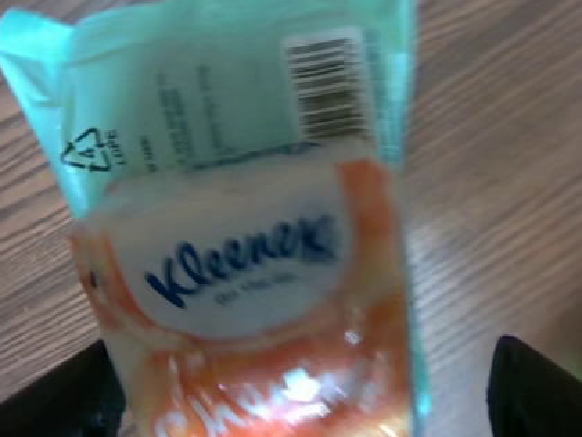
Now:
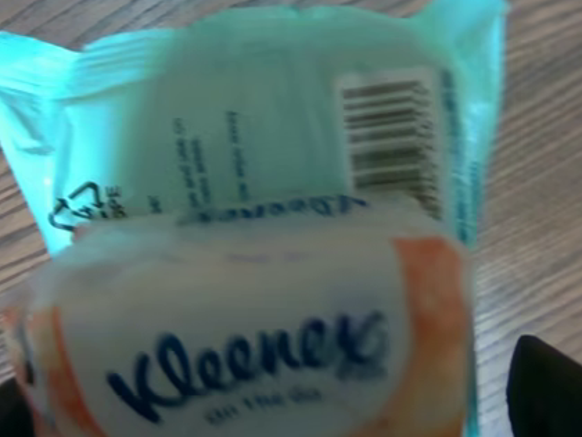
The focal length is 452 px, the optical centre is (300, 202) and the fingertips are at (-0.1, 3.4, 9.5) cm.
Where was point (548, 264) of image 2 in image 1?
[493, 215]
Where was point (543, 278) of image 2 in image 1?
[490, 228]
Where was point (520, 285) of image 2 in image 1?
[470, 235]
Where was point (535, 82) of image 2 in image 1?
[470, 51]
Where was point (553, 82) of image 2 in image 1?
[486, 51]
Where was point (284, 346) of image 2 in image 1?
[264, 243]
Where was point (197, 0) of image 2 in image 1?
out of view
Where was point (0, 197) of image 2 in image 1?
out of view
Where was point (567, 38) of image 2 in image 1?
[496, 10]
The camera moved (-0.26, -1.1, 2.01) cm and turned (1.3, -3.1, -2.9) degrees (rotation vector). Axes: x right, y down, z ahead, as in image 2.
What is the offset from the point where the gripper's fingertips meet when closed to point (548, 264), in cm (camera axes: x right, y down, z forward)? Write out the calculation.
Same point in image 1: (493, 215)
Lens distortion: small
Without the rotation = (493, 215) rotated by (-1.3, 3.1, 2.9) degrees = (522, 236)
Parallax in y = 236 − 264 = -28 px
Pixels from centre = 236 − 202 = 34 px
Depth = (focal length × move down − pixels from centre × move ahead) ÷ parallax = (452 × (-1.1) − 34 × 2.01) ÷ (-28) = (-497.2 − 68.34) ÷ (-28) = -565.54 ÷ (-28) = 20.2 cm
Right of the camera = (x − centre x) × depth ÷ focal length = (548 − 300) × 20.2 ÷ 452 = 11.1 cm
Down from the camera = (y − centre y) × depth ÷ focal length = (264 − 202) × 20.2 ÷ 452 = 2.8 cm
Offset = (right, down, depth) − fingertips = (11.1, 2.8, 20.2) − (-0.1, 3.4, 9.5) = (11.2, -0.6, 10.7) cm
If I closed now, would that point be between the fingertips? no
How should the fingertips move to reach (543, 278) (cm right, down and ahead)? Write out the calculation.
Same point in image 1: (490, 228)
Lens distortion: small
Without the rotation = (490, 228) rotated by (-1.3, 3.1, 2.9) degrees = (518, 250)
Parallax in y = 250 − 278 = -28 px
Pixels from centre = 250 − 202 = 48 px
Depth = (focal length × move down − pixels from centre × move ahead) ÷ parallax = (452 × (-1.1) − 48 × 2.01) ÷ (-28) = (-497.2 − 96.48) ÷ (-28) = -593.68 ÷ (-28) = 21.2 cm
Right of the camera = (x − centre x) × depth ÷ focal length = (543 − 300) × 21.2 ÷ 452 = 11.4 cm
Down from the camera = (y − centre y) × depth ÷ focal length = (278 − 202) × 21.2 ÷ 452 = 3.6 cm
Offset = (right, down, depth) − fingertips = (11.4, 3.6, 21.2) − (-0.1, 3.4, 9.5) = (11.5, 0.2, 11.7) cm
If I closed now, would that point be between the fingertips? no
